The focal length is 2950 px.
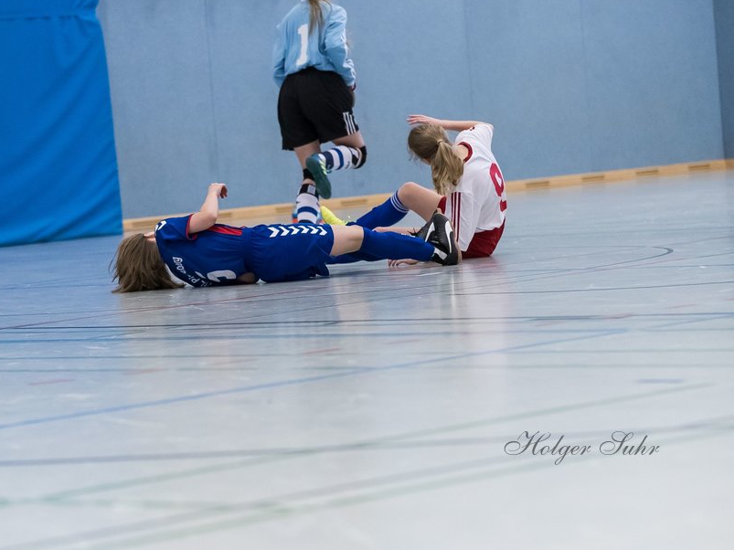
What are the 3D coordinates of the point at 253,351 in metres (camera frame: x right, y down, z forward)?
(-0.26, 0.18, 6.87)

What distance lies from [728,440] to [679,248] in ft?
24.3

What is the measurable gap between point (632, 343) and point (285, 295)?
3.97 metres

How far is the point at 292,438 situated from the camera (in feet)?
14.6

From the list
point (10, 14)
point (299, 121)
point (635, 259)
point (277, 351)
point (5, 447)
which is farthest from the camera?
point (10, 14)

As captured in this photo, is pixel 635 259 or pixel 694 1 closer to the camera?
pixel 635 259

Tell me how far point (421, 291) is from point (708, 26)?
22.1 m

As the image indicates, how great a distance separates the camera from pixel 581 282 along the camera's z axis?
29.8ft

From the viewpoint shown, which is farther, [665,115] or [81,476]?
[665,115]

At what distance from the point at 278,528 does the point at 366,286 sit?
6811 mm

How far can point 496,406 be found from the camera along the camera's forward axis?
15.6 ft

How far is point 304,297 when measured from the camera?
9663 mm

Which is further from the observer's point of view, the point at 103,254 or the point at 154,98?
the point at 154,98

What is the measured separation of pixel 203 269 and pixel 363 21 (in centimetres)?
1507

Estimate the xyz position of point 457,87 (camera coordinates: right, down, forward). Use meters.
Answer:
(0.83, -1.73, 27.10)

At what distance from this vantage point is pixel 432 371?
5.69 metres

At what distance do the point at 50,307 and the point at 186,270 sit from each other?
0.75 m

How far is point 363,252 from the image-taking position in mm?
11222

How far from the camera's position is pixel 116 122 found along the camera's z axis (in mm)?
23539

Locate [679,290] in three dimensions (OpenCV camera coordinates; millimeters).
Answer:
(855, 44, 8089)

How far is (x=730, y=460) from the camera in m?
3.69

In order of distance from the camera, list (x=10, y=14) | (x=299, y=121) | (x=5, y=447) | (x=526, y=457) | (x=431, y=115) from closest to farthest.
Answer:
(x=526, y=457) < (x=5, y=447) < (x=299, y=121) < (x=10, y=14) < (x=431, y=115)

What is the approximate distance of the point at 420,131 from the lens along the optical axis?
455 inches
